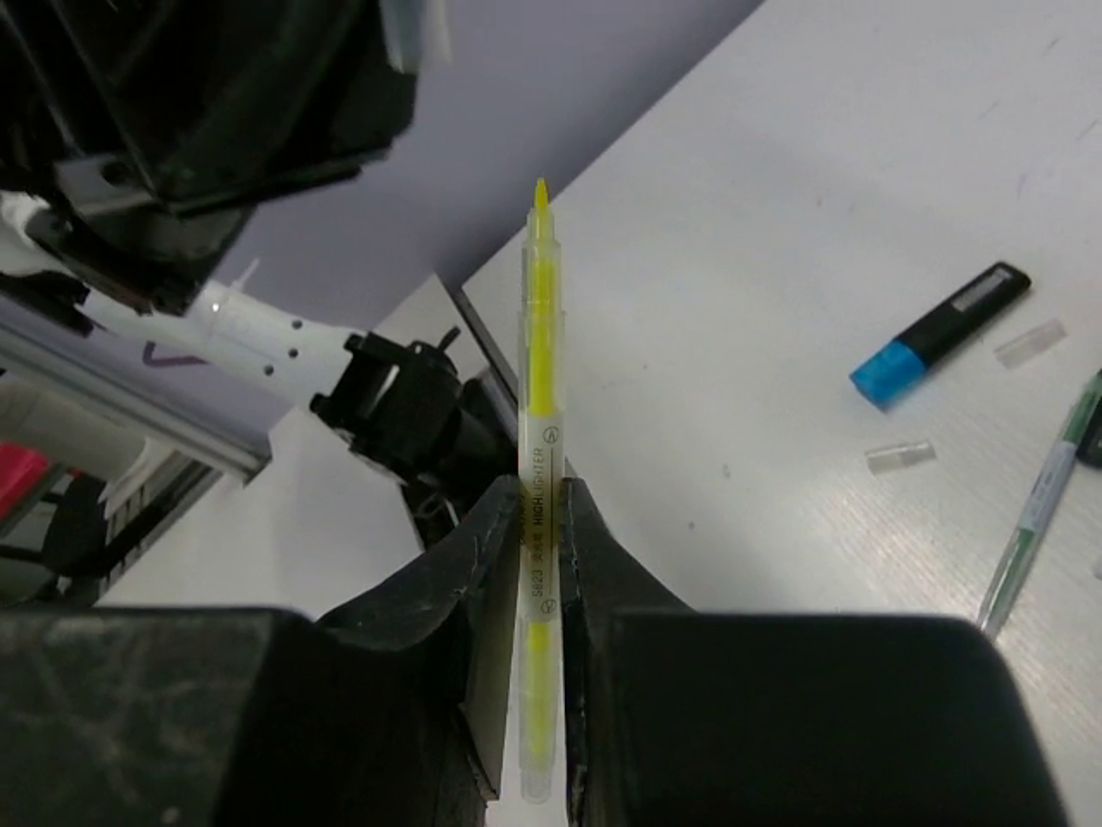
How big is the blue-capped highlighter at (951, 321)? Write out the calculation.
Physical size ≈ 10.7 cm
Edge pixels: (863, 396), (1015, 269)
Size in the image = √((1015 − 863)² + (396 − 269)²) = 198 px
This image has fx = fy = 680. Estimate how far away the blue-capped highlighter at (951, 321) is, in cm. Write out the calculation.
Distance from the camera = focal length × physical size / size in the image = 680 × 10.7 / 198 = 36.7 cm
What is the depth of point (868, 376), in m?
0.39
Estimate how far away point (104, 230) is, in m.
0.24
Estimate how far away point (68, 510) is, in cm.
125.1
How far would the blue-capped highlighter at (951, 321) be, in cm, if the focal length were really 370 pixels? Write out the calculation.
Distance from the camera = focal length × physical size / size in the image = 370 × 10.7 / 198 = 20.0 cm
